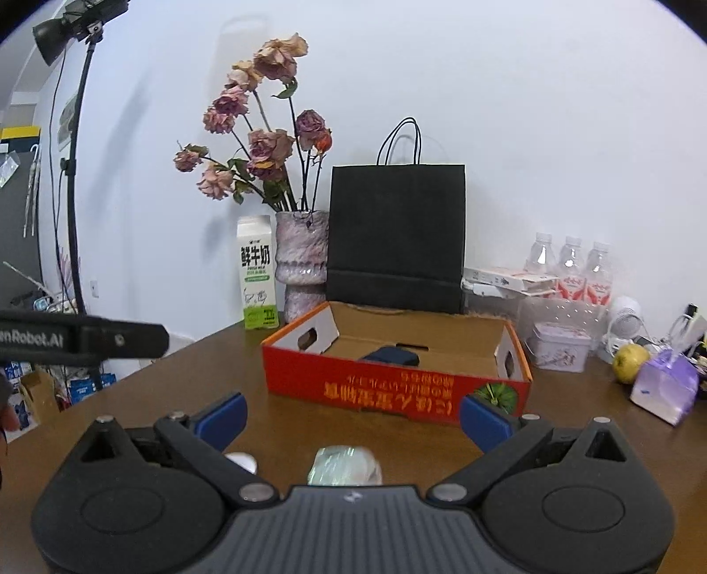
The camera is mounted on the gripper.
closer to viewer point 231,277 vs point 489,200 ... Point 489,200.
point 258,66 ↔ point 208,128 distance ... 252 mm.
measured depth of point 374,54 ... 570 mm.
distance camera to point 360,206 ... 582 mm.
